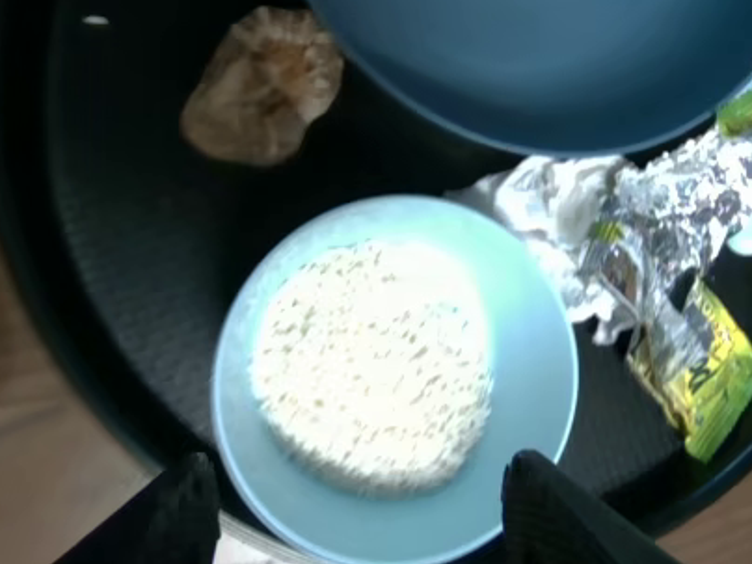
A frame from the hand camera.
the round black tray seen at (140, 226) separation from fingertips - 15.6 cm.
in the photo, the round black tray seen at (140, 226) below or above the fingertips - Above.
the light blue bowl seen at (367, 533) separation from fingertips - 12.2 cm.
